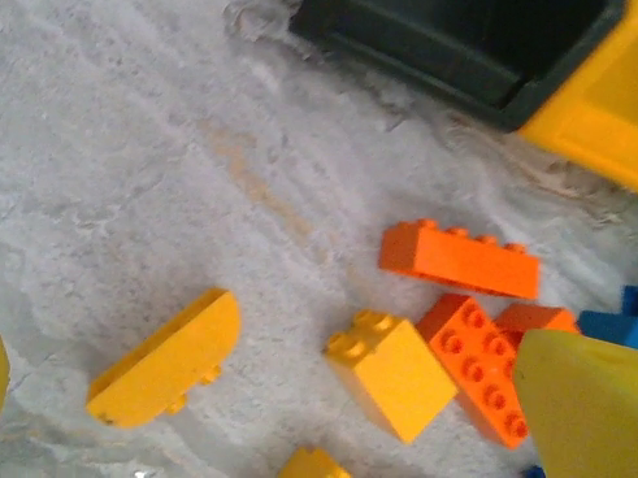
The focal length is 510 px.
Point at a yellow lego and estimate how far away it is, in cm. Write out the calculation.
Location: (147, 383)
Edge pixels: (104, 420), (238, 315)
Span in the image = √((238 − 104)² + (420 − 315)²) = 170 px
Real span ≈ 5.9 cm
Depth = focal length × real span ÷ span in the image = 510 × 5.9 ÷ 170 = 17.7 cm
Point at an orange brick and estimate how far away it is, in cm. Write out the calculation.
Location: (450, 257)
Edge pixels: (384, 239), (536, 276)
Span in the image = √((536 − 384)² + (276 − 239)²) = 156 px
Real span ≈ 6.9 cm
Depth = focal length × real span ÷ span in the image = 510 × 6.9 ÷ 156 = 22.6 cm
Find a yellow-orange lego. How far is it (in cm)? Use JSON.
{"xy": [315, 457], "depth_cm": 20.8}
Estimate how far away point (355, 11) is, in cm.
21.5
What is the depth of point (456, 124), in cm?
26.8
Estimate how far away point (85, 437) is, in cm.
19.9
